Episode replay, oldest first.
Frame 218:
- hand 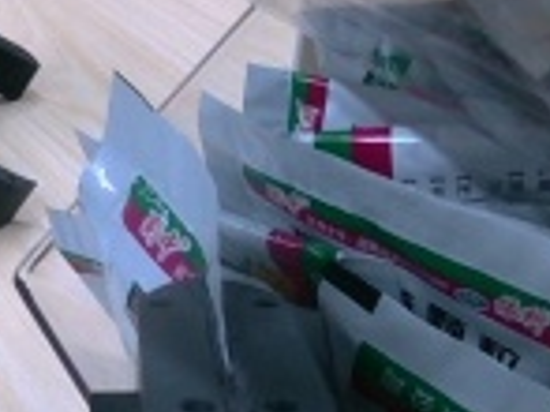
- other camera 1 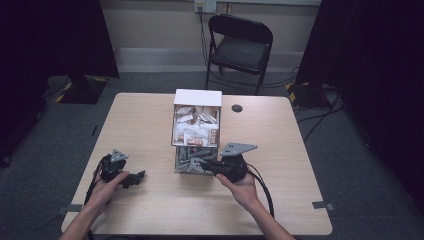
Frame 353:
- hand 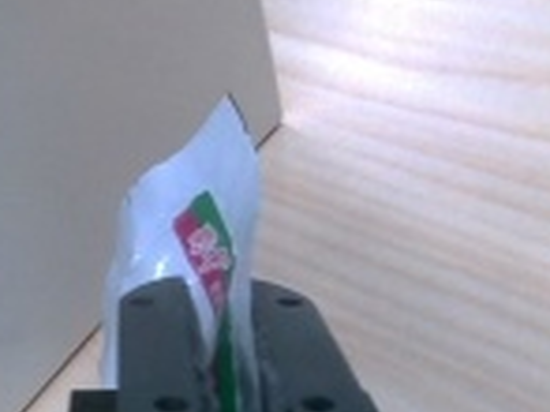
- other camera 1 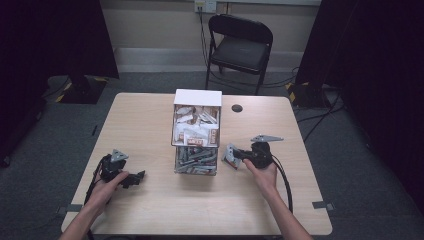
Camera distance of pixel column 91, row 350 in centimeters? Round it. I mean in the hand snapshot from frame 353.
The depth is 18 centimetres.

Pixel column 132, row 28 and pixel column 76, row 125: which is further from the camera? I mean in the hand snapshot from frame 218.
Pixel column 132, row 28 sits farther back.

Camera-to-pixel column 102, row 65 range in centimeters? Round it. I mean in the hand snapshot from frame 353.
Approximately 16 centimetres.

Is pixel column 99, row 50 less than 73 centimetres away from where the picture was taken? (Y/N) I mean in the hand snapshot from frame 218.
Y.

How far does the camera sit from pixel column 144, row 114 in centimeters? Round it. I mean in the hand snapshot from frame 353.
17 centimetres, roughly.

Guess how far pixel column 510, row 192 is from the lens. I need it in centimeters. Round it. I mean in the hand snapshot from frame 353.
It's 19 centimetres away.

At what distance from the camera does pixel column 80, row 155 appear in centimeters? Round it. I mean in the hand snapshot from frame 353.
I'd say 16 centimetres.

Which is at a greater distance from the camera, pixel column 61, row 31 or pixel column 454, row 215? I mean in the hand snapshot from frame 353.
pixel column 454, row 215

